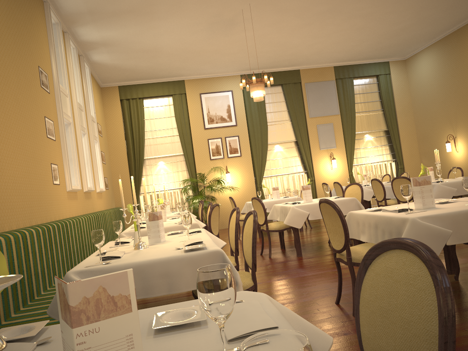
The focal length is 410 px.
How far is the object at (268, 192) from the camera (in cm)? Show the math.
Opposite edges: (264, 184), (269, 199)
Actual span ~ 36.7 cm
Span in pixels = sqrt((269 - 264)**2 + (199 - 184)**2) = 16 px
Distance = focal length * actual span / span in pixels = 410 * 36.7 / 16 = 940.4 cm
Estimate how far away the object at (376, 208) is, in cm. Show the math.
Opposite edges: (365, 210), (384, 208)
Actual span ~ 17.4 cm
Span in pixels = sqrt((384 - 365)**2 + (210 - 208)**2) = 19 px
Distance = focal length * actual span / span in pixels = 410 * 17.4 / 19 = 375.5 cm
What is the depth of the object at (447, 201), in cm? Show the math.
Opposite edges: (435, 202), (456, 200)
Actual span ~ 19.6 cm
Span in pixels = sqrt((456 - 435)**2 + (202 - 200)**2) = 21 px
Distance = focal length * actual span / span in pixels = 410 * 19.6 / 21 = 382.7 cm
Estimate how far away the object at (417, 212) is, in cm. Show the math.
Opposite edges: (404, 213), (427, 210)
Actual span ~ 18.4 cm
Span in pixels = sqrt((427 - 404)**2 + (213 - 210)**2) = 23 px
Distance = focal length * actual span / span in pixels = 410 * 18.4 / 23 = 328.0 cm
